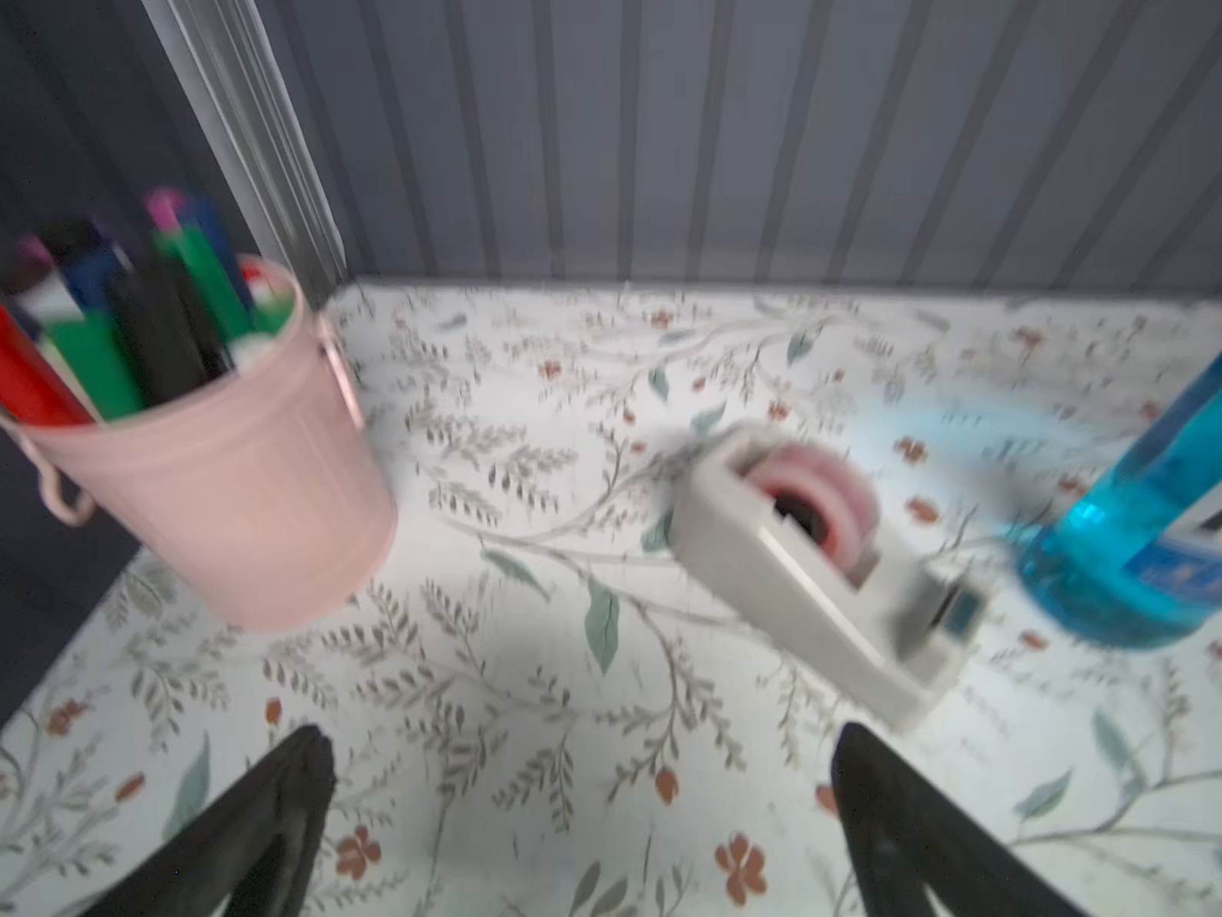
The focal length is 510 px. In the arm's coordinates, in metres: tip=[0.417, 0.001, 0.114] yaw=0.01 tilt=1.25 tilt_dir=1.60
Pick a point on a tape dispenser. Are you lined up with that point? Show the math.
Tape dispenser: pixel (783, 536)
Going straight down, the gripper lands at: (591, 860)
Gap right in the image ≈ 0.076 m
Gap up in the image ≈ 0.085 m
Image right, in the arm's axes = (cos(yaw), sin(yaw)) = (cos(0.01), sin(0.01)) = (1.000, 0.010)
Image up, in the arm's axes = (-sin(yaw), cos(yaw)) = (-0.010, 1.000)
Move = gap right · image right + gap up · image up = 0.076 · (1.000, 0.010) + 0.085 · (-0.010, 1.000) = (0.075, 0.086) m
Target = tip + move = (0.417, 0.001) + (0.075, 0.086) = (0.492, 0.087) m
Distance to move = √(0.075² + 0.086²) = 0.114 m
Lined up (within 0.02 m)? 0.114 ≥ 0.02, so no
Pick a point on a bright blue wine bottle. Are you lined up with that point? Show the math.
Bright blue wine bottle: pixel (1134, 533)
Going straight down, the gripper lands at: (591, 860)
Gap right in the image ≈ 0.195 m
Gap up in the image ≈ 0.078 m
Image right, in the arm's axes = (cos(yaw), sin(yaw)) = (cos(0.01), sin(0.01)) = (1.000, 0.010)
Image up, in the arm's axes = (-sin(yaw), cos(yaw)) = (-0.010, 1.000)
Move = gap right · image right + gap up · image up = 0.195 · (1.000, 0.010) + 0.078 · (-0.010, 1.000) = (0.194, 0.080) m
Target = tip + move = (0.417, 0.001) + (0.194, 0.080) = (0.611, 0.081) m
Distance to move = √(0.194² + 0.080²) = 0.210 m
Lined up (within 0.02 m)? 0.210 ≥ 0.02, so no
